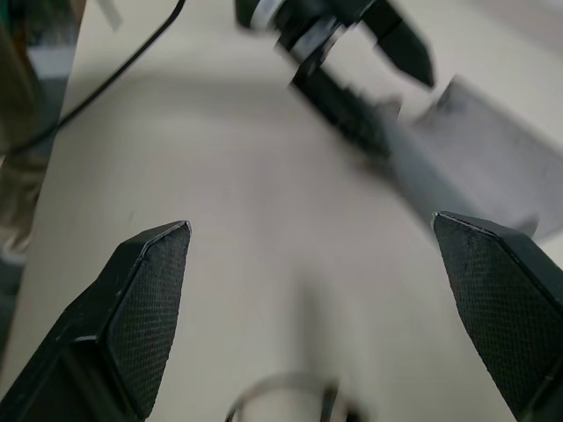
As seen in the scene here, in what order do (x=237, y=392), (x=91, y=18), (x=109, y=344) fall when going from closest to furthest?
1. (x=109, y=344)
2. (x=237, y=392)
3. (x=91, y=18)

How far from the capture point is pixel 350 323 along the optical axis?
0.623 ft

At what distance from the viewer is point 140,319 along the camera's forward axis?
6.6cm

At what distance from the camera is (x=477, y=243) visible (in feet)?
0.265

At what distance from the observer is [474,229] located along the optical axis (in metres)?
0.082

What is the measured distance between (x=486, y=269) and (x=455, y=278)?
0.014 meters

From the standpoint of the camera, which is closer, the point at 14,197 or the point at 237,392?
the point at 237,392

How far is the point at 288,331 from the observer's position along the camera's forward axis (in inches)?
7.34

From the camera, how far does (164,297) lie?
0.258 feet

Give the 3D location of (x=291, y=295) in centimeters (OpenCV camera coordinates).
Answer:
(0.8, 4.9, 20.0)

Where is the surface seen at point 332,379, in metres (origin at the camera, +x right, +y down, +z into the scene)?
(0.028, 0.084, 0.172)

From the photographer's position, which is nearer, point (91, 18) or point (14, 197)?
point (91, 18)

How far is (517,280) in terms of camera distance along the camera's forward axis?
0.066 metres

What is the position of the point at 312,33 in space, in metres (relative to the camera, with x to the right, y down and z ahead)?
(0.022, -0.111, 0.218)

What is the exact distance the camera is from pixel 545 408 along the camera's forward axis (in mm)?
62

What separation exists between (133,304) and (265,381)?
126 millimetres

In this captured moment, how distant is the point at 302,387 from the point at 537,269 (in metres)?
0.134

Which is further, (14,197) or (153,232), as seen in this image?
(14,197)

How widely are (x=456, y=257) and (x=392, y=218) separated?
0.532 ft

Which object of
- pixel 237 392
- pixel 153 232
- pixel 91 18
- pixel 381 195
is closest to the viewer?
pixel 153 232

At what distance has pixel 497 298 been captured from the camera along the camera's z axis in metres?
0.072

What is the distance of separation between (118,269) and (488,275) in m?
0.077

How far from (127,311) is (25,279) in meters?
0.185
